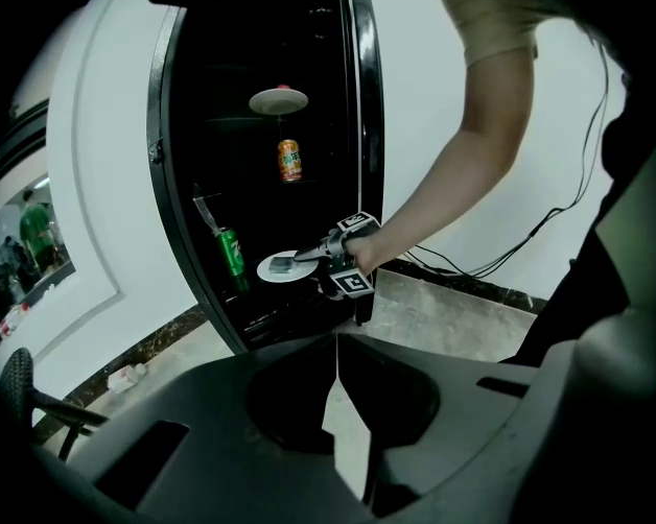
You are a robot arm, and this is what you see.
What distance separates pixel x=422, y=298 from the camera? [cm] 61.5 centimeters
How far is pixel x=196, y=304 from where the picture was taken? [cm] 48.9 centimeters
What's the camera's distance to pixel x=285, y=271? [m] 0.341 meters
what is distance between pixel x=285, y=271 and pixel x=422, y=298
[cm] 59.0 centimeters
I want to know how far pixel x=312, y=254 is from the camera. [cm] 31.5 centimeters
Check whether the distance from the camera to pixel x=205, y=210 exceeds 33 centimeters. No
